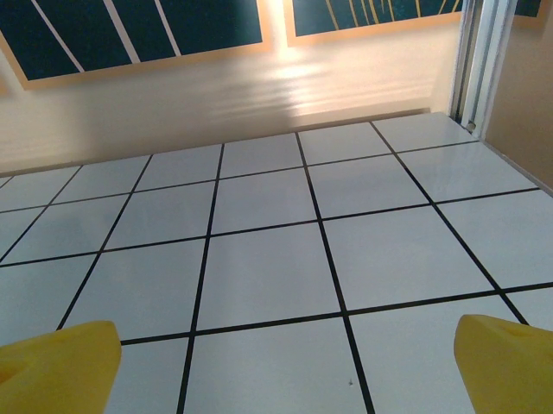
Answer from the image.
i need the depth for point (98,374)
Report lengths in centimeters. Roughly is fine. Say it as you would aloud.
Nine centimetres.
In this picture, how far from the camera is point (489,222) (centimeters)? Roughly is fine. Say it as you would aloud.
Twenty-seven centimetres.
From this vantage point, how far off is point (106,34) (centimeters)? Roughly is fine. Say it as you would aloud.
Forty-one centimetres.
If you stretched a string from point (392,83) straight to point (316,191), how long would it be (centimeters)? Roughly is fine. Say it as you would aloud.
Twenty-four centimetres.
